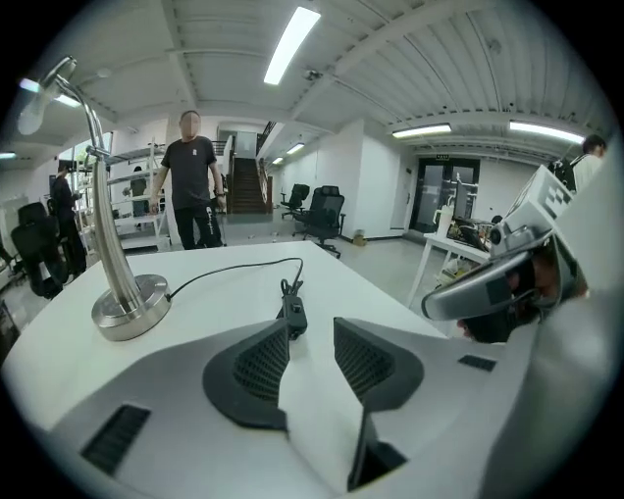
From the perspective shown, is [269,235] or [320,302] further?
[269,235]

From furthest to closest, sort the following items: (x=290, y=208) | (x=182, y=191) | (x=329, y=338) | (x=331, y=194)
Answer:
(x=290, y=208), (x=331, y=194), (x=182, y=191), (x=329, y=338)

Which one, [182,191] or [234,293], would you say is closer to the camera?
[234,293]

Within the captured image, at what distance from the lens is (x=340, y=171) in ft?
10.50

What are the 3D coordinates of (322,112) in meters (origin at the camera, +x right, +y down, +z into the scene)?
(0.216, -2.870, 2.414)

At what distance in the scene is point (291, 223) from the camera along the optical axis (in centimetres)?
356.9

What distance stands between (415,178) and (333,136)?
2807mm

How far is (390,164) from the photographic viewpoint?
10.083 feet

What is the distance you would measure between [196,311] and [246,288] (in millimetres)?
97

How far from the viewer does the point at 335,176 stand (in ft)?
11.16

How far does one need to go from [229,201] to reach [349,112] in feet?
13.48

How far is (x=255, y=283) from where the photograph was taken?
28.4 cm

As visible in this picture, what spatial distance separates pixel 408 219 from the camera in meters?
4.16

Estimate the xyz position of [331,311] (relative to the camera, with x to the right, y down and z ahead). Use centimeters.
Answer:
(3.2, 10.2, 23.3)

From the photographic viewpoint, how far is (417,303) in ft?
4.84

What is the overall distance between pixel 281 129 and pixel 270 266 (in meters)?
4.11

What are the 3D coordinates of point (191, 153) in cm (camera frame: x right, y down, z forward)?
(-102.3, -81.8, 91.4)

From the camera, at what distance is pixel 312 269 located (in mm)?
365

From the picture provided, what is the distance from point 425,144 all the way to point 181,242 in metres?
6.21

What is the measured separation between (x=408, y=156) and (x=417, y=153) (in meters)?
0.34

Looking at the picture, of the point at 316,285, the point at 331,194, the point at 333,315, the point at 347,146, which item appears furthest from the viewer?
the point at 347,146

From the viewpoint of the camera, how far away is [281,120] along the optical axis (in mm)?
2502

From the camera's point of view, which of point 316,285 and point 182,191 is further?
point 182,191
